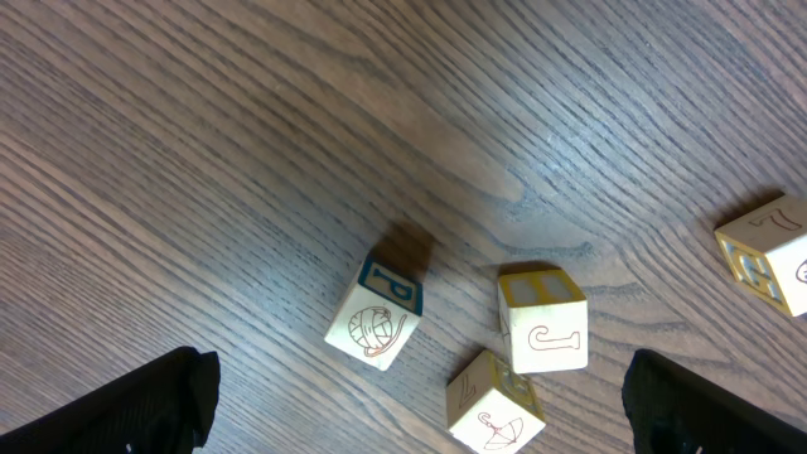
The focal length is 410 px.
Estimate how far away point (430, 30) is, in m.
0.16
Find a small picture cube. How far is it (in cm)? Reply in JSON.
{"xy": [380, 310], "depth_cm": 16.1}
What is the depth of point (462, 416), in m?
0.17
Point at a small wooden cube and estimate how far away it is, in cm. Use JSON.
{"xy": [494, 411], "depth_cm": 17.3}
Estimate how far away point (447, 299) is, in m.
0.19
